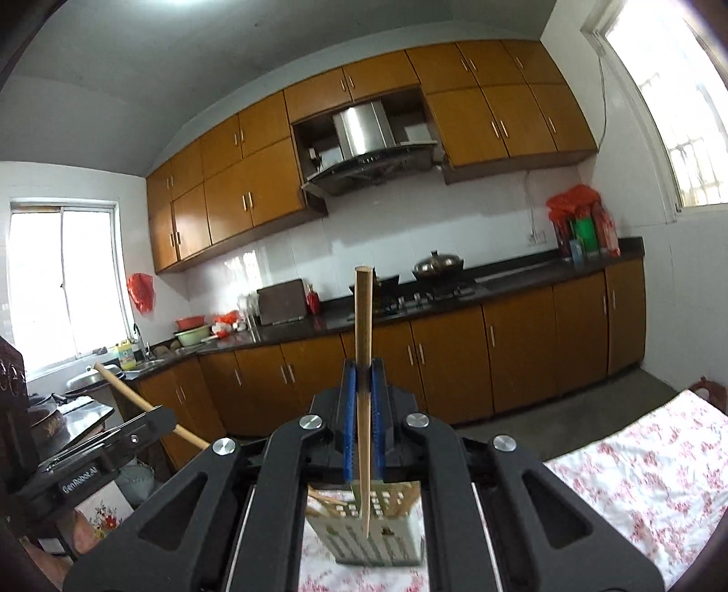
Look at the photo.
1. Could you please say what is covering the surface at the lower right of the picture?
A white floral tablecloth.
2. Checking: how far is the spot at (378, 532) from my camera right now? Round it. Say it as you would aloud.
twenty-four centimetres
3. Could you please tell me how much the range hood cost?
The photo can't show that.
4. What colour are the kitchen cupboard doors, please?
The cupboard doors are brown.
